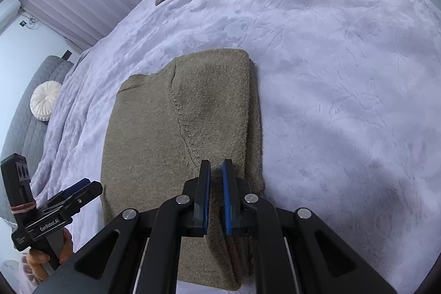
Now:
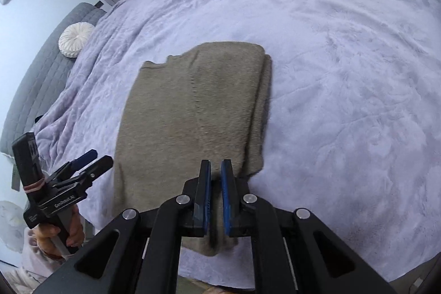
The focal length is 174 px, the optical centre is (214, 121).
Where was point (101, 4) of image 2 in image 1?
[69, 54]
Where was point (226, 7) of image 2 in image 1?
hidden
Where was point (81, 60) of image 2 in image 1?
[53, 124]
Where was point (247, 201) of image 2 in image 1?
on the gripper
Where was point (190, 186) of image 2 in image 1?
on the gripper
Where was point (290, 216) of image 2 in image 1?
on the gripper
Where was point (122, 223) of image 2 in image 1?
on the gripper
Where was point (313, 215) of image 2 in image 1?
on the gripper
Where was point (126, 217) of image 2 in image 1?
on the gripper
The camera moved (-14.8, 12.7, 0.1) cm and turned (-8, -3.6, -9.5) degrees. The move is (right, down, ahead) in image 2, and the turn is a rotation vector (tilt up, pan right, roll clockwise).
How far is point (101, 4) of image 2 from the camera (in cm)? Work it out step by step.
In image 1: (69, 54)
Lens distortion: too large to triangulate
Depth ≈ 147.9 cm
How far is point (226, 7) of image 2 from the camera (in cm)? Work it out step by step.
In image 1: hidden, so can't triangulate
Depth ≈ 31.4 cm
